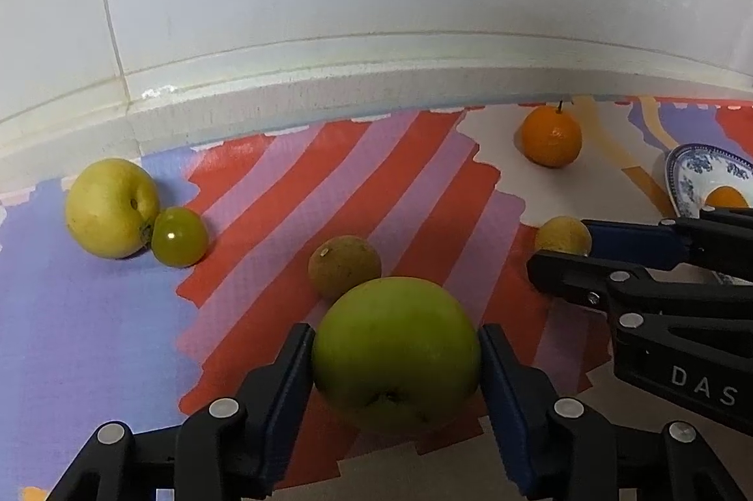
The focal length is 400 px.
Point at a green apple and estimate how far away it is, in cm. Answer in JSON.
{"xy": [398, 347], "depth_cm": 8.8}
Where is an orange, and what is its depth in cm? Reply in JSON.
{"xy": [550, 133], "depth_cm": 22.3}
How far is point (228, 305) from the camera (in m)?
0.16
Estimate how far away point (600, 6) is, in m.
0.25
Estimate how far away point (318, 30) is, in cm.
21.1
